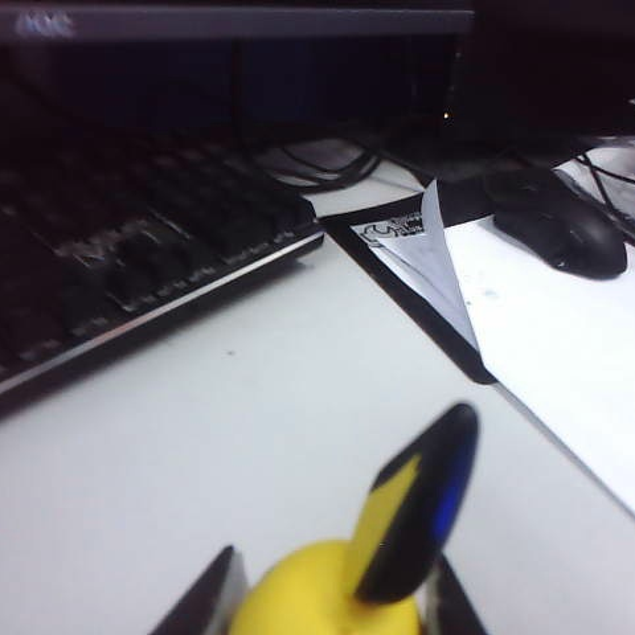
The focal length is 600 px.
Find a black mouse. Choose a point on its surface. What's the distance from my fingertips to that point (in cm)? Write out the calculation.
Where the fingertips would meet: pixel (332, 559), depth ≈ 9.5 cm
Black mouse: pixel (565, 237), depth ≈ 44.4 cm
Forward = object depth - fingertip depth = 44.4 - 9.5 = 34.9 cm
Right of the fingertips ≈ 13.8 cm
Down from the fingertips ≈ -9.8 cm
Straight-line distance = √(forward² + right² + down²) = √(34.9² + 13.8² + (-9.8)²) = 38.8 cm
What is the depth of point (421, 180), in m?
0.54
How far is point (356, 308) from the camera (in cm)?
36.8
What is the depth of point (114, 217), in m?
0.33
